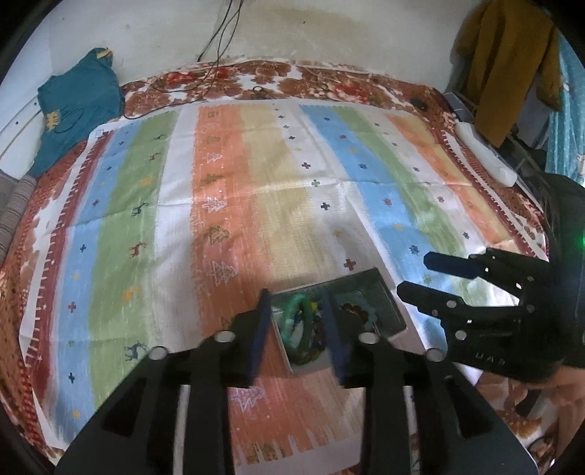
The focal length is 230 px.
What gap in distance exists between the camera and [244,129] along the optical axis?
19.71 inches

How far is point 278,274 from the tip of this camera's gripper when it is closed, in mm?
186

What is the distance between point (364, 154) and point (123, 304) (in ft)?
1.93

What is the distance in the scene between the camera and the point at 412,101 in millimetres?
815

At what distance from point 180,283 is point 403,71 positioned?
4.322ft

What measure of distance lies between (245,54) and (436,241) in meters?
0.98

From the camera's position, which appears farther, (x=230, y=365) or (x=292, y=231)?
(x=292, y=231)

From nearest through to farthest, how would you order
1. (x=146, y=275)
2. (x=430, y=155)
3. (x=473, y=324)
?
(x=473, y=324) < (x=146, y=275) < (x=430, y=155)

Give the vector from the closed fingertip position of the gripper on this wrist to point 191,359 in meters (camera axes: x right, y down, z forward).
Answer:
(-0.038, 0.009, -0.063)

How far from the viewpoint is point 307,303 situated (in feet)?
0.91

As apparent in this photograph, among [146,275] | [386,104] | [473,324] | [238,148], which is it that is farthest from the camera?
[386,104]

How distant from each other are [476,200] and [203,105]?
2.940 feet

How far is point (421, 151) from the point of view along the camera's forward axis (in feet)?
1.99

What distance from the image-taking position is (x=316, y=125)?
0.56 metres

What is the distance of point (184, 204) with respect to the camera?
1.155 ft

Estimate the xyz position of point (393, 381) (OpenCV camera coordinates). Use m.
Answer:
(0.029, 0.042, 0.053)

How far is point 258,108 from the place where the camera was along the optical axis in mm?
577

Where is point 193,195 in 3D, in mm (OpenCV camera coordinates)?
(-184, -81, 366)

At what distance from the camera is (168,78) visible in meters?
0.62

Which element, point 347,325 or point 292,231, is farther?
point 292,231

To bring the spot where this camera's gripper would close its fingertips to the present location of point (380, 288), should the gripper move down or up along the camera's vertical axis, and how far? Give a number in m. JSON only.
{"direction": "down", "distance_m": 0.023}

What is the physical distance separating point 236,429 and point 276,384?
2.99 inches

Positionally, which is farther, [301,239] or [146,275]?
[301,239]

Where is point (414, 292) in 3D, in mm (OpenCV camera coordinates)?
(85, 37, 143)

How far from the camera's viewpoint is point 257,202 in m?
0.38

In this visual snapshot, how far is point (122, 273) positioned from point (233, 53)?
0.93 meters

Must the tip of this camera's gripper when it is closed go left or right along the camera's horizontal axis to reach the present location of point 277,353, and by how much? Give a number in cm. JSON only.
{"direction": "left", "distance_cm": 2.3}
